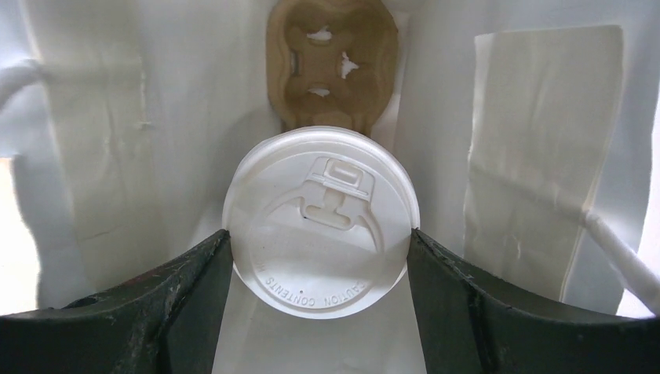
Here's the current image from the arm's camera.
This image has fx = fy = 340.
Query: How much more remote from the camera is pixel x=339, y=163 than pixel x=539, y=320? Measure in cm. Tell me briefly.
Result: Looks like 7.8 cm.
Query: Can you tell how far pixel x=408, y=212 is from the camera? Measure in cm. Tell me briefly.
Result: That's 13.9 cm.
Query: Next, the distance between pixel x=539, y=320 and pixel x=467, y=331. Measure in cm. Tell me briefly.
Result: I get 3.0 cm.
